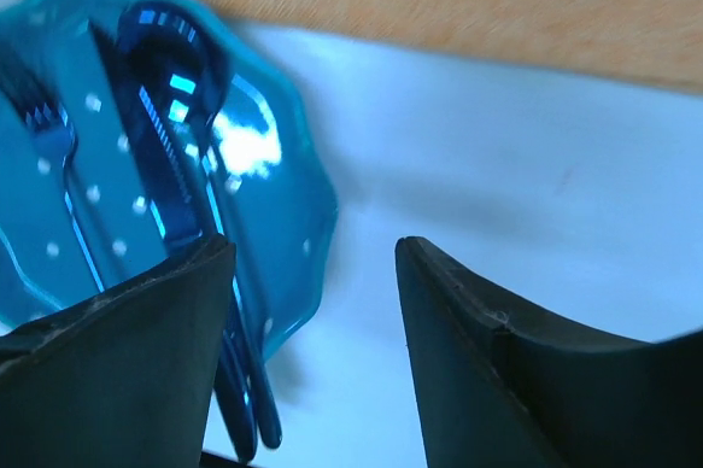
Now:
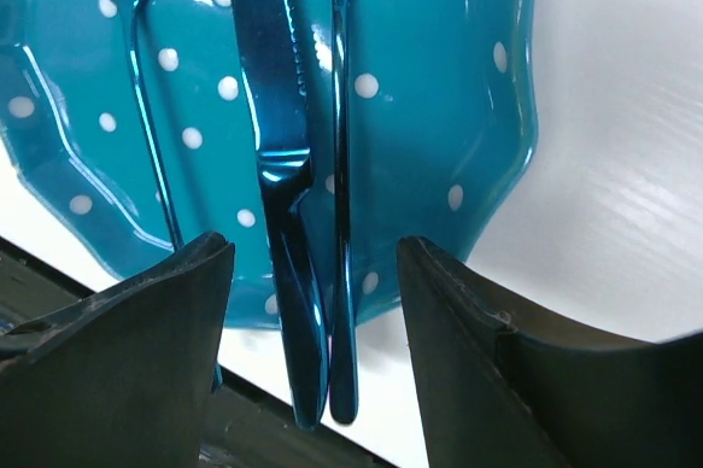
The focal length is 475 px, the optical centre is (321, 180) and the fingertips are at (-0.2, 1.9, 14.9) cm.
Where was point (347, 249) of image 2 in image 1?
[244, 305]
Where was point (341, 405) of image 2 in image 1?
[268, 433]
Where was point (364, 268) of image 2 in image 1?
[264, 314]
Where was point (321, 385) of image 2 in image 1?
[250, 419]
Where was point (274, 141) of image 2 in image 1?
[175, 235]
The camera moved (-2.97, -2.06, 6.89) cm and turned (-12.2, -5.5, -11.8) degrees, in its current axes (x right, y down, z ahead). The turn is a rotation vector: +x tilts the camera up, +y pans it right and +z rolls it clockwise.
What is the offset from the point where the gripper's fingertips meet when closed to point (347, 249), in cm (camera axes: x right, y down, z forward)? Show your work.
Match in image 1: (244, 305)
Lens distortion: small
Without the rotation = (244, 305) rotated by (12.2, 5.5, 11.8) degrees = (279, 188)
Disparity in x = 279 - 347 = -68 px
Pixels from centre = 279 - 321 = -42 px
Depth = (focal length * move right - pixels from centre * move ahead) / disparity = (475 * (-2.97) - (-42) * 6.89) / (-68) = (-1410.75 - (-289.38)) / (-68) = -1121.37 / (-68) = 16.5 cm
Right of the camera = (x - centre x) * depth / focal length = (347 - 321) * 16.5 / 475 = 0.9 cm
Down from the camera = (y - centre y) * depth / focal length = (249 - 180) * 16.5 / 475 = 2.4 cm
From the fingertips = (right, down, depth) - fingertips = (0.9, 2.4, 16.5) - (-0.2, 1.9, 14.9) = (1.1, 0.5, 1.6) cm
Would the fingertips close on that exact spot? maybe
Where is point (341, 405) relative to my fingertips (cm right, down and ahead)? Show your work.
Match in image 1: (268, 433)
Lens distortion: small
Without the rotation = (268, 433) rotated by (12.2, 5.5, 11.8) degrees = (280, 304)
Disparity in y = 304 - 405 = -101 px
Pixels from centre = 304 - 180 = 124 px
Depth = (focal length * move down - pixels from centre * move ahead) / disparity = (475 * (-2.06) - 124 * 6.89) / (-101) = (-978.5 - 854.36) / (-101) = -1832.86 / (-101) = 18.1 cm
Right of the camera = (x - centre x) * depth / focal length = (341 - 321) * 18.1 / 475 = 0.8 cm
Down from the camera = (y - centre y) * depth / focal length = (405 - 180) * 18.1 / 475 = 8.6 cm
From the fingertips = (right, down, depth) - fingertips = (0.8, 8.6, 18.1) - (-0.2, 1.9, 14.9) = (1.0, 6.7, 3.2) cm
Would the fingertips close on that exact spot? no
